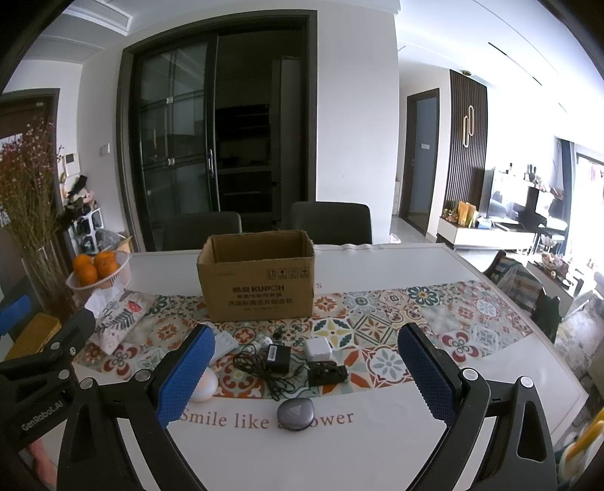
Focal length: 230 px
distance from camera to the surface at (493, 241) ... 228 cm
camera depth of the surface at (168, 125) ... 132 cm
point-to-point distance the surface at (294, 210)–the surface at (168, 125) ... 132 cm
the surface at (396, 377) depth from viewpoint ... 35 cm
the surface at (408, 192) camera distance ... 351 cm
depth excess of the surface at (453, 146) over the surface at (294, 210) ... 111 cm
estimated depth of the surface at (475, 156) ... 215 cm
